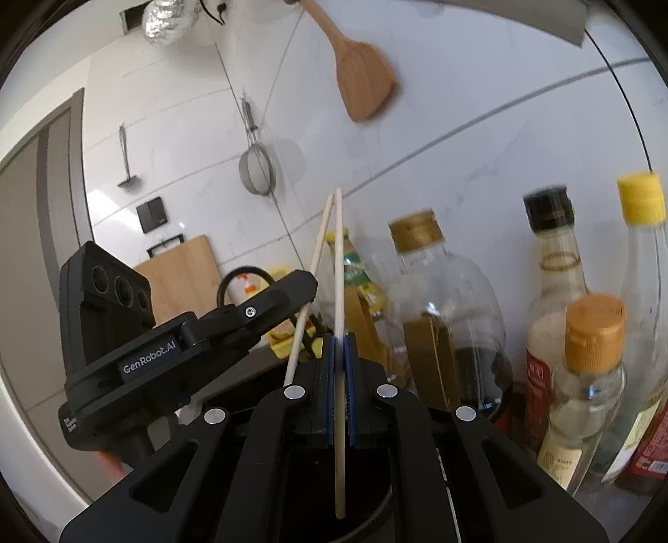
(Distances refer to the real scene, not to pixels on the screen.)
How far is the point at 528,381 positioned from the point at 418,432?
14.5cm

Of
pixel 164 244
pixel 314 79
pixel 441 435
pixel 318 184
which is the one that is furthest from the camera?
pixel 164 244

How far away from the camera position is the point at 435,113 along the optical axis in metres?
0.186

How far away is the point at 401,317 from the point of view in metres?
0.162

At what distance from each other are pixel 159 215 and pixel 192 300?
27.3cm

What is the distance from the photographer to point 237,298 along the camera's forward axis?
2.296ft

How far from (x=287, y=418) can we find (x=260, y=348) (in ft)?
2.310

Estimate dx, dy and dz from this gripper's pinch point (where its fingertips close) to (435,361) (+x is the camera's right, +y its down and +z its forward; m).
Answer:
(0.060, 0.014, 0.011)

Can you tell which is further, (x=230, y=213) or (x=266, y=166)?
(x=230, y=213)

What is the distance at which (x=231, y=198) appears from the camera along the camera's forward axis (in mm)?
702

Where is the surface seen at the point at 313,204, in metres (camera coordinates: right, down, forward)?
(-0.041, -0.149, 0.509)

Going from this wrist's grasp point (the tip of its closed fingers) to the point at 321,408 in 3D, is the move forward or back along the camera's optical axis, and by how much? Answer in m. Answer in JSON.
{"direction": "back", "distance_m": 0.056}

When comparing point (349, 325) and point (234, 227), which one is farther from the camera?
point (234, 227)

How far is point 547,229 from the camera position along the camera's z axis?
105mm

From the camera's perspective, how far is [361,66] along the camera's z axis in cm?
21.2

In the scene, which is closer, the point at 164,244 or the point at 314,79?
the point at 314,79

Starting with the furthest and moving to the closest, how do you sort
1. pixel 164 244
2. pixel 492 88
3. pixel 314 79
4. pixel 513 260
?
pixel 164 244, pixel 314 79, pixel 513 260, pixel 492 88

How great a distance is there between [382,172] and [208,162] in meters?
0.626

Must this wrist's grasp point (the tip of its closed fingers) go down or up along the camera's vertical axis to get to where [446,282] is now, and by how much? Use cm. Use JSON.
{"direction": "up", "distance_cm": 3.3}

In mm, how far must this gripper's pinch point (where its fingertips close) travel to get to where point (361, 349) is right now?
117

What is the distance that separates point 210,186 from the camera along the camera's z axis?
67.5 cm

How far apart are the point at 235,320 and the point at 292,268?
0.669 meters

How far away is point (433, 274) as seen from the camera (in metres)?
0.159

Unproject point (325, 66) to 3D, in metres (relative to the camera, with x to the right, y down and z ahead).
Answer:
(-0.010, -0.291, 0.265)

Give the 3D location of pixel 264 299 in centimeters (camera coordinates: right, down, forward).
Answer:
(-3.5, 1.1, 12.6)

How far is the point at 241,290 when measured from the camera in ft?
2.303

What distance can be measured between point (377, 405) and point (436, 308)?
0.092 metres
